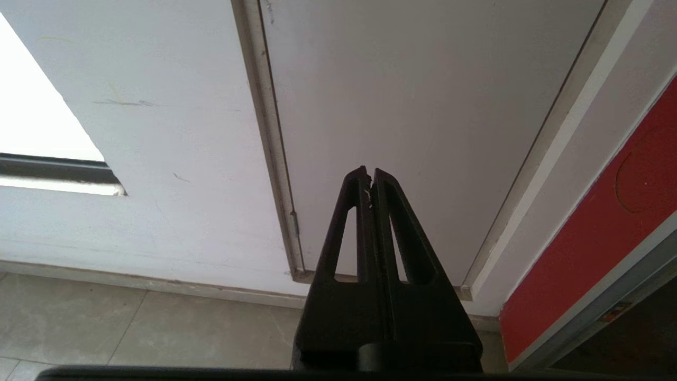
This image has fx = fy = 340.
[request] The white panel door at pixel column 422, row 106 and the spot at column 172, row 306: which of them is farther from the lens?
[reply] The spot at column 172, row 306.
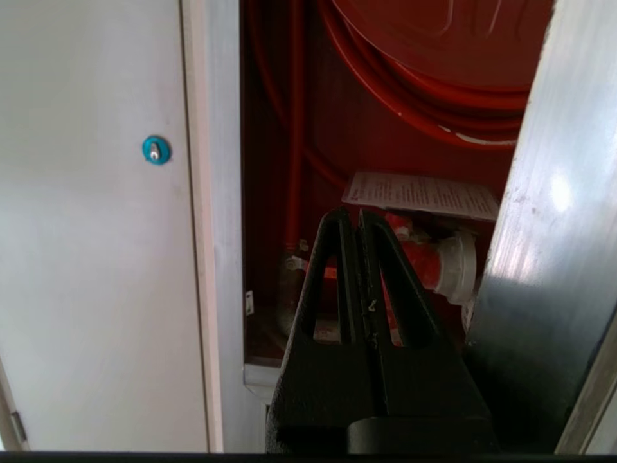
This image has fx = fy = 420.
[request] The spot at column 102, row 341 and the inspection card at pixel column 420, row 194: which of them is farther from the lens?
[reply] The spot at column 102, row 341.
